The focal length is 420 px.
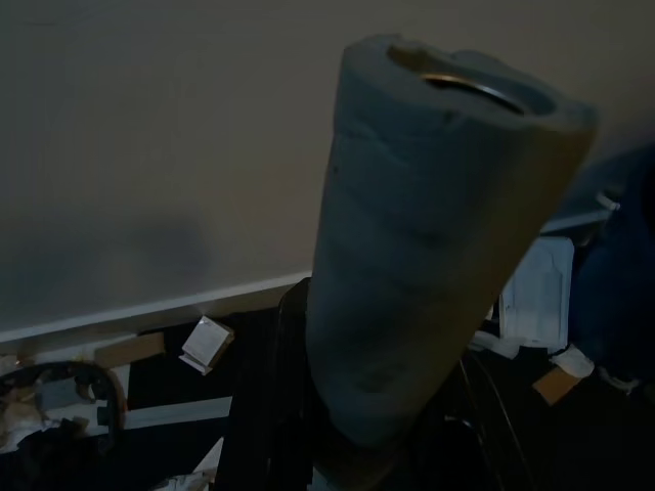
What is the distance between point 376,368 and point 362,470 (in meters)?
0.029

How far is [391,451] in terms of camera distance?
72 mm

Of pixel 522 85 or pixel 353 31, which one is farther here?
pixel 353 31

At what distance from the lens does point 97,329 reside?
695mm

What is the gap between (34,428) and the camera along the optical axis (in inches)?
26.09

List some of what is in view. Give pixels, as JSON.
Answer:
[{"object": "grey padded broom handle", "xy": [430, 234]}]

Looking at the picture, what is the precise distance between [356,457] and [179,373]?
2.244 feet

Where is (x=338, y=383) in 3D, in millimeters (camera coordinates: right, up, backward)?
(1, -21, -62)

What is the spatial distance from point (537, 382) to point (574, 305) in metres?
0.123

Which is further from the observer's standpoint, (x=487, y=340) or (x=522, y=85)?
(x=487, y=340)

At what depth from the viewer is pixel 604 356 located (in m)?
0.583

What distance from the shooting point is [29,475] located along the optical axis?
0.616 meters

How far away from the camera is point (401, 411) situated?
2.50 inches

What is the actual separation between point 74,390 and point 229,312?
0.916 ft

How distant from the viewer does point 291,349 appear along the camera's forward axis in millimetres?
70

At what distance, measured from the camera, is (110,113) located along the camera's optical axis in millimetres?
321

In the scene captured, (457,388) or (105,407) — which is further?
(105,407)

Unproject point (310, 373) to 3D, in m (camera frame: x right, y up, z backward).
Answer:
(-0.003, -0.021, -0.067)
